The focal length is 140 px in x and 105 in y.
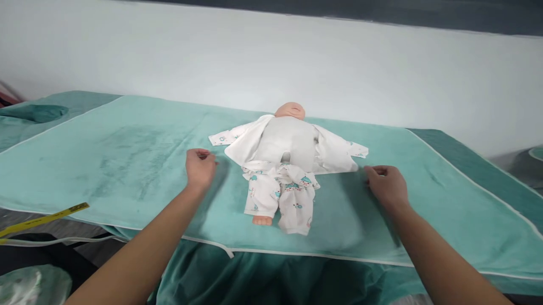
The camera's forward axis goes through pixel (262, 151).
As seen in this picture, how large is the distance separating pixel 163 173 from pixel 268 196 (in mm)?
278

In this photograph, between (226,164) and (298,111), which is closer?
(226,164)

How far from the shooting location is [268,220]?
0.234 m

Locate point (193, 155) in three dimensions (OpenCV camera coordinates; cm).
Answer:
(-15.9, 1.3, 32.2)

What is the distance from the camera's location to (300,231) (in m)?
0.235

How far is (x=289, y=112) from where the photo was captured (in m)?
0.450

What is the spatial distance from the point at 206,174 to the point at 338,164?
0.340 meters

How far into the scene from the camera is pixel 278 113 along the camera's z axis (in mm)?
480

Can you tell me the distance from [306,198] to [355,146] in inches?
12.05

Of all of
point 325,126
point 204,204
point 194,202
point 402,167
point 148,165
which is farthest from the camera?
point 325,126

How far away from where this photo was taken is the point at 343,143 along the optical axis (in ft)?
1.409

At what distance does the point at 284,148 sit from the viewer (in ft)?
1.145

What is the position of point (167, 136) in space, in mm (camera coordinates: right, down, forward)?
(-304, -62, 446)

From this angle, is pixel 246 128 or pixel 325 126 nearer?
pixel 246 128

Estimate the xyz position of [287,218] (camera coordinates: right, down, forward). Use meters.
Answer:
(0.045, 0.155, 0.239)

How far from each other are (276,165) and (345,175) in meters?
0.221

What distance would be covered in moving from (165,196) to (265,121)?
363 millimetres

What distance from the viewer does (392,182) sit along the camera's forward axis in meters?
0.286

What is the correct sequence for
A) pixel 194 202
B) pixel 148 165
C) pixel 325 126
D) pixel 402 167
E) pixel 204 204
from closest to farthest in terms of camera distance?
pixel 194 202, pixel 204 204, pixel 148 165, pixel 402 167, pixel 325 126

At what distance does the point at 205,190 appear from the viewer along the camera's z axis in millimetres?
284

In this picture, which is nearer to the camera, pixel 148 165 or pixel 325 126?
pixel 148 165

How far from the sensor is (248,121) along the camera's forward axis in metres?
0.572

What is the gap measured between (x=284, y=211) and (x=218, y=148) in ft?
0.998
